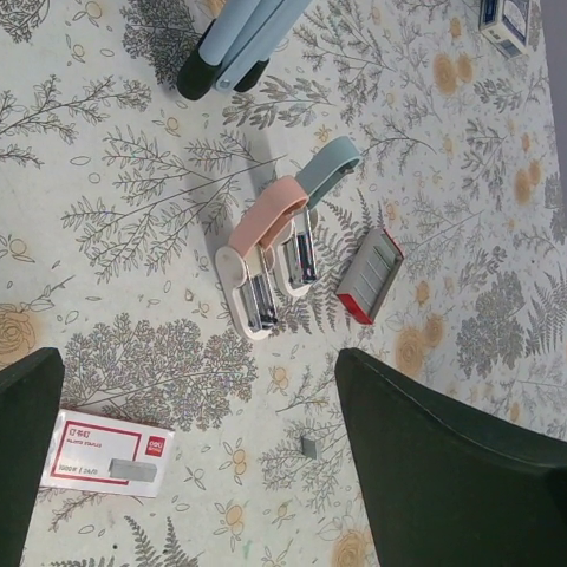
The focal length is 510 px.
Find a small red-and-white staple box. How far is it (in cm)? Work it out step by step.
Position in the image: (109, 451)
Endpoints: (100, 493), (114, 420)
Size in pixels = √((114 − 100)² + (493 − 420)²) = 74 px
Actual size ≈ 3.7 cm
Depth = focal length × actual size ÷ size in pixels = 510 × 3.7 ÷ 74 = 25.5 cm
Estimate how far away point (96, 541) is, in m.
0.267
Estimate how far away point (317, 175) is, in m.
0.293
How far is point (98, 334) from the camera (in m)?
0.270
